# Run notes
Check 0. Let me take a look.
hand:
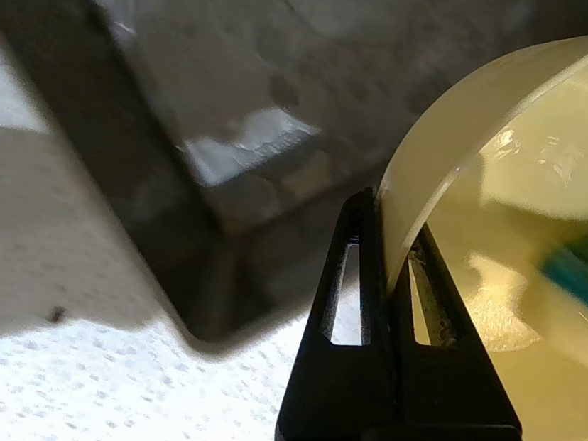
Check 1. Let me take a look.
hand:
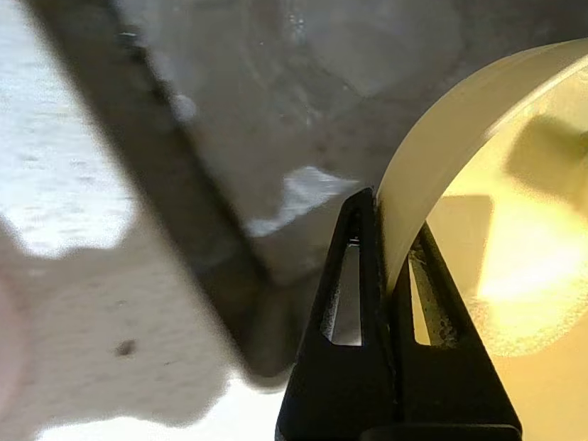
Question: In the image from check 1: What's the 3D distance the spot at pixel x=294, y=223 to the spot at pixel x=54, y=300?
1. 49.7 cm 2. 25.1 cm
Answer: 2. 25.1 cm

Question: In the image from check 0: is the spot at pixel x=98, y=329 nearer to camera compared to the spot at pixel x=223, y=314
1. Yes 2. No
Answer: 1. Yes

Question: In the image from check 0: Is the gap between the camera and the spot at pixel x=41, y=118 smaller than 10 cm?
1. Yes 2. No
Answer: 2. No

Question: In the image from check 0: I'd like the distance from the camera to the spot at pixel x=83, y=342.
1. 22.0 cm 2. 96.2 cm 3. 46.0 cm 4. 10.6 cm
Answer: 1. 22.0 cm

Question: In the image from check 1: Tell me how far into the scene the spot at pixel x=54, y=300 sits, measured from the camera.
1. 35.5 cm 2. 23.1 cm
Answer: 2. 23.1 cm

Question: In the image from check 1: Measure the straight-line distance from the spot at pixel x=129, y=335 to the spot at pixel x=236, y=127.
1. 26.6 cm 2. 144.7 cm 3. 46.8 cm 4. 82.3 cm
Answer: 1. 26.6 cm

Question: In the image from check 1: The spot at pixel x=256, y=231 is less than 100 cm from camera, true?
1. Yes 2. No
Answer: 1. Yes

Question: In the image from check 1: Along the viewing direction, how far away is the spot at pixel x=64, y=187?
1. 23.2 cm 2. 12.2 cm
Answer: 1. 23.2 cm

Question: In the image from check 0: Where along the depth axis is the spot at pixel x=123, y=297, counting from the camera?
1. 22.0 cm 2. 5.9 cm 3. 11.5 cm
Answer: 1. 22.0 cm

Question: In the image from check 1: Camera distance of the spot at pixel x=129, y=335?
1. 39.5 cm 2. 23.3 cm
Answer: 2. 23.3 cm

